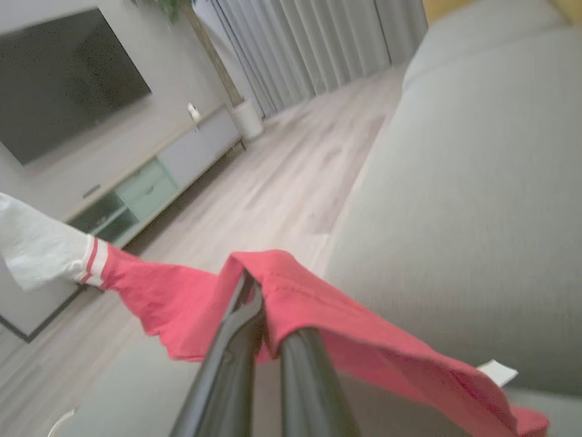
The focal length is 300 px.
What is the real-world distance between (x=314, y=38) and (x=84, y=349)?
11.522 ft

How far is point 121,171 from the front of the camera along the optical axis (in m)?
2.377

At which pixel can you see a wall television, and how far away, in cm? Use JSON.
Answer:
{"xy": [40, 79], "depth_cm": 190.4}

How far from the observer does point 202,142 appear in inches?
105.85

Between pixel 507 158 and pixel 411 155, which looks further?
pixel 411 155

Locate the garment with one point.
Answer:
[348,328]

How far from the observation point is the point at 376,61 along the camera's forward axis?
3289mm

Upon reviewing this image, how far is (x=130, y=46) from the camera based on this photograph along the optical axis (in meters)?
2.558

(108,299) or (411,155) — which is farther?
(108,299)

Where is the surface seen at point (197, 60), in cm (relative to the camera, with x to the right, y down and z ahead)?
(-98.1, -165.1, 317.8)

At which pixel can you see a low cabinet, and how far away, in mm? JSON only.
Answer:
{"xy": [167, 176], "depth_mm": 2341}

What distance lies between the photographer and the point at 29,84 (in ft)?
6.052

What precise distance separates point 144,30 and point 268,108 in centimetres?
175.6

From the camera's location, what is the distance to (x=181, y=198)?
2815 millimetres

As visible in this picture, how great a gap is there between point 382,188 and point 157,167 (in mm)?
2059

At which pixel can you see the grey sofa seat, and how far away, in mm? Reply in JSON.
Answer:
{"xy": [513, 181], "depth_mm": 490}

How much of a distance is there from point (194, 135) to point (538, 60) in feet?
7.683

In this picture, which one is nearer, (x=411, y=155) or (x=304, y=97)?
(x=411, y=155)

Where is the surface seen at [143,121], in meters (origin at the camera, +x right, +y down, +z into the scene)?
(-1.306, -0.857, 2.600)

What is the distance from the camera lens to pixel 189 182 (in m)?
2.515

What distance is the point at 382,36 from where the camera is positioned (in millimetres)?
3138
